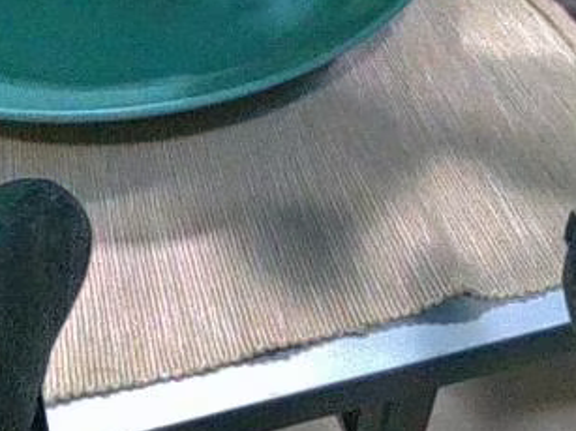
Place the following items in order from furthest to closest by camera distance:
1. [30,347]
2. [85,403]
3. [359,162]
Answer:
[359,162] → [85,403] → [30,347]

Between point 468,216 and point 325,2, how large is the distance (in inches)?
3.63

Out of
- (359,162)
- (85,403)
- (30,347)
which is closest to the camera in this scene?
(30,347)

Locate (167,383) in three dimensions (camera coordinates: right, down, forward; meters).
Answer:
(-0.028, 0.039, 0.180)

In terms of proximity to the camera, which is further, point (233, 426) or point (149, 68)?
point (149, 68)

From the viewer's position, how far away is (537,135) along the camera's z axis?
229mm

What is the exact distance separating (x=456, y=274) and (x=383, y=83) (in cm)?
7.2

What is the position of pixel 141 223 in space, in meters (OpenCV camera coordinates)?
(-0.040, 0.002, 0.206)

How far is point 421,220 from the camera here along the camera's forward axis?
209 mm

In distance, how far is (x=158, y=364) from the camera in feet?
0.597

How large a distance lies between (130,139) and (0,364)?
0.156 meters

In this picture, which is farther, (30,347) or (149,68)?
(149,68)

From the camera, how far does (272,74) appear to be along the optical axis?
0.203 m

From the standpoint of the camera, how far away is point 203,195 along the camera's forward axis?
0.697ft

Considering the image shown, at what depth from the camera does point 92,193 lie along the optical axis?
0.695ft

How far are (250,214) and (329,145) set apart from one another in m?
0.034

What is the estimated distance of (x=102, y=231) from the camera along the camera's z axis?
0.204 meters

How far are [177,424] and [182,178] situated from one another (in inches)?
2.76

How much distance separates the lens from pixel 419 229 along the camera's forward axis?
0.207 m

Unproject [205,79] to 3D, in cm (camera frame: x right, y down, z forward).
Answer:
(-2.4, -3.9, 21.6)

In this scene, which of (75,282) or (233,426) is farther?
(233,426)

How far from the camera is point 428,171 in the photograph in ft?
0.720

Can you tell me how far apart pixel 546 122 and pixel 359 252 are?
7.7 centimetres
